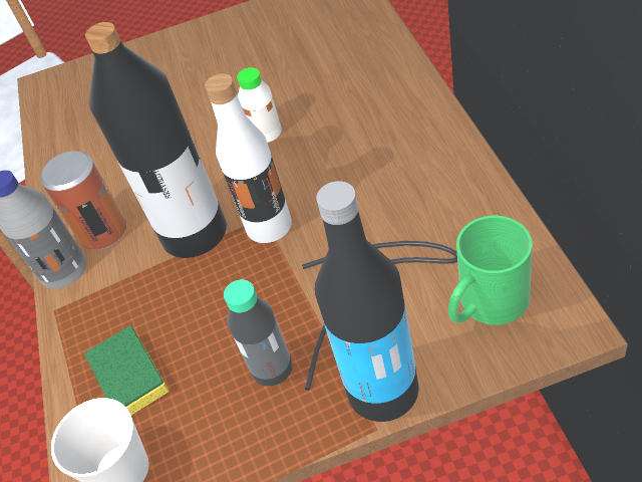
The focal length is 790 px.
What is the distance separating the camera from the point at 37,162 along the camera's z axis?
3.845 ft

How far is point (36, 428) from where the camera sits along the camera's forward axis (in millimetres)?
1993

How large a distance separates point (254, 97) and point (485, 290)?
0.43 meters

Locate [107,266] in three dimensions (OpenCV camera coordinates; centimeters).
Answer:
(-27.2, 3.3, 101.4)

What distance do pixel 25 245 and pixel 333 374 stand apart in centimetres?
39.7

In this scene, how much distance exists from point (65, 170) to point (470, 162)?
0.50m

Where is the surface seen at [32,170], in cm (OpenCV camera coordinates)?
(-42.2, -10.3, 116.2)

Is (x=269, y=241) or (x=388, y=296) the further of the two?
(x=269, y=241)

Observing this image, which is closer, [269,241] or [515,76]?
[269,241]

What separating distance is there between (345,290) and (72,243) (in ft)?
1.54

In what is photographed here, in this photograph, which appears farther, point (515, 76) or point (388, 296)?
point (515, 76)

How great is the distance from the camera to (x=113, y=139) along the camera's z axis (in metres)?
0.85

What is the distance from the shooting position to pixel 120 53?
802 millimetres

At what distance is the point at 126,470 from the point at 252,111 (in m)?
0.50

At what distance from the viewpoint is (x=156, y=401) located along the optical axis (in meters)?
0.87

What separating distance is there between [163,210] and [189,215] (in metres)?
0.03

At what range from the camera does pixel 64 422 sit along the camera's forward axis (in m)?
0.78

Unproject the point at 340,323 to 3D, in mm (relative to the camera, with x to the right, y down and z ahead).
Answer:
(17, 71, 678)

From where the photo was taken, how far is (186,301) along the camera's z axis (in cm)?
95.4

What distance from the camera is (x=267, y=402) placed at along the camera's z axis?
846 millimetres

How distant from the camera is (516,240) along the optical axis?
2.760 ft

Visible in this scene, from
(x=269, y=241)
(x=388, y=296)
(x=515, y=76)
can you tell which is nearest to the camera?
(x=388, y=296)

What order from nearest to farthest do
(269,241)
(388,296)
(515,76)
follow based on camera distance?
1. (388,296)
2. (269,241)
3. (515,76)
